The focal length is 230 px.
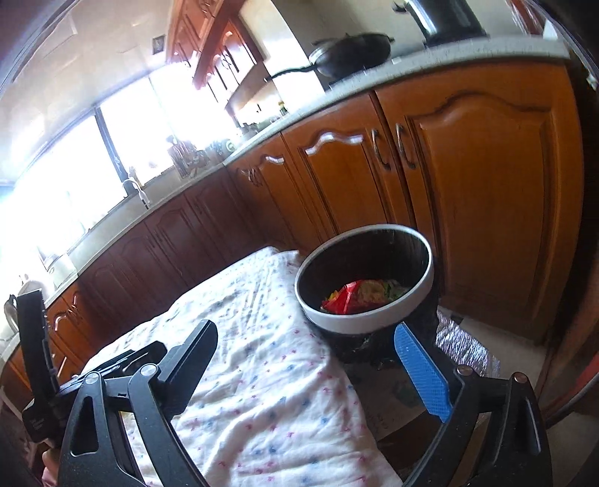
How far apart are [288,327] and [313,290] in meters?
0.08

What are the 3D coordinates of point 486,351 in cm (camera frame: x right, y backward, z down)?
(36.5, -32.6, 19.0)

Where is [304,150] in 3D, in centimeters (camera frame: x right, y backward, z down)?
(-0.2, -73.1, -36.5)

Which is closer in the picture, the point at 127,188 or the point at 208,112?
the point at 127,188

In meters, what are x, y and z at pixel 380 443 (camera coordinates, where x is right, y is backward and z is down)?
(0.121, -0.265, 0.297)

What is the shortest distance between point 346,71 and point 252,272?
724 millimetres

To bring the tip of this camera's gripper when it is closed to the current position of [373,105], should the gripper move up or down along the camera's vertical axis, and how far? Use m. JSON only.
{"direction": "up", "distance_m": 0.378}

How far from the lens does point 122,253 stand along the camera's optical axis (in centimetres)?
121.2

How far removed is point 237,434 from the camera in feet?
0.59

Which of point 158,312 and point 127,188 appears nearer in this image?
point 158,312

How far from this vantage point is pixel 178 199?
1362mm

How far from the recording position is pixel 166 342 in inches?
15.46

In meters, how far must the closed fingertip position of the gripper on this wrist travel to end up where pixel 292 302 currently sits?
0.21

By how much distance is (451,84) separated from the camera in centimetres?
26.0

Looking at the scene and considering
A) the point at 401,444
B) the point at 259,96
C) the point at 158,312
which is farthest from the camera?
the point at 259,96

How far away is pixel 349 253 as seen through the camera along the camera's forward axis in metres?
0.39

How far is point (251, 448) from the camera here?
0.16 metres

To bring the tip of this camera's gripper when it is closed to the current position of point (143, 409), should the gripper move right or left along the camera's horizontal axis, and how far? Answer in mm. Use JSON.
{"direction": "left", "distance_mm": 51}

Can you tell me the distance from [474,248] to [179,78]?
2626 millimetres

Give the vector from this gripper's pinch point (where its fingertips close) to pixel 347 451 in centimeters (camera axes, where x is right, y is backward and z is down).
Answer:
(3.4, -0.8, 12.2)

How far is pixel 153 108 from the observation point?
1.53 meters

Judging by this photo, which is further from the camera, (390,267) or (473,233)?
(473,233)

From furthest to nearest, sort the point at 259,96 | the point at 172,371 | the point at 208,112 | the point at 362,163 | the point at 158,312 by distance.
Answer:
the point at 208,112 → the point at 259,96 → the point at 158,312 → the point at 362,163 → the point at 172,371

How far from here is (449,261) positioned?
53.4cm

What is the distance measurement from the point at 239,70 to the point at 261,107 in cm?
58.7

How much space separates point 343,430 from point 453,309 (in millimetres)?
635

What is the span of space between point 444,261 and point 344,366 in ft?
1.49
